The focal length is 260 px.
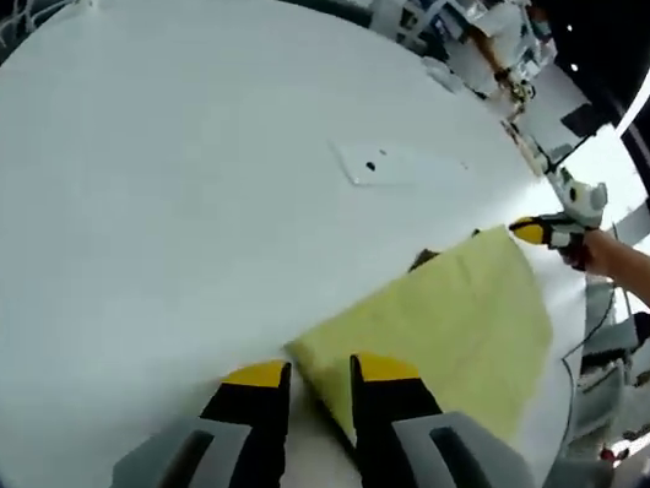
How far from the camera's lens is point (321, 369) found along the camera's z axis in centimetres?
12.6

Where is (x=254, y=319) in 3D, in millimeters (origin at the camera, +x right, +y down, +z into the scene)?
(-36, 39, 126)

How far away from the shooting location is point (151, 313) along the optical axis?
4.02 inches

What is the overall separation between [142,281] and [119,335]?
0.100ft

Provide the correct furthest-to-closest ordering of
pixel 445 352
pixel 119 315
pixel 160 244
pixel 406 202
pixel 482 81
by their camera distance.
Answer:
1. pixel 482 81
2. pixel 406 202
3. pixel 445 352
4. pixel 160 244
5. pixel 119 315

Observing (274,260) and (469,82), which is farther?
(469,82)

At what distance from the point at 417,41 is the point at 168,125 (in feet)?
8.161

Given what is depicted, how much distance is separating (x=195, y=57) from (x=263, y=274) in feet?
0.795

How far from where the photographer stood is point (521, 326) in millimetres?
239

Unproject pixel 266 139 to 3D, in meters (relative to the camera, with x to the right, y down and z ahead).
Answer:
(-0.045, -0.080, 0.185)

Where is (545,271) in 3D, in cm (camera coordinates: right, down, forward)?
(45.4, 6.0, 39.2)

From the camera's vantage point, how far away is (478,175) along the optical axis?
14.92 inches

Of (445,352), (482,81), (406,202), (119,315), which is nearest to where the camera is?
(119,315)

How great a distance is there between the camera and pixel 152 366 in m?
0.092

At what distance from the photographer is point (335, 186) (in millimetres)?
195

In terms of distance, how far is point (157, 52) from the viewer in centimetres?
17.6

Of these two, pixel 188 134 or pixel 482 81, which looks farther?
pixel 482 81

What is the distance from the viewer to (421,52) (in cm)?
181.0

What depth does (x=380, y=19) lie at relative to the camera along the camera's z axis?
1.245 meters

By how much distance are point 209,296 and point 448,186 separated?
11.32 inches

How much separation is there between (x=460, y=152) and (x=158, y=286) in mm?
449

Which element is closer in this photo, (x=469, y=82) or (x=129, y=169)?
(x=129, y=169)

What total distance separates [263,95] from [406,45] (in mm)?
2298
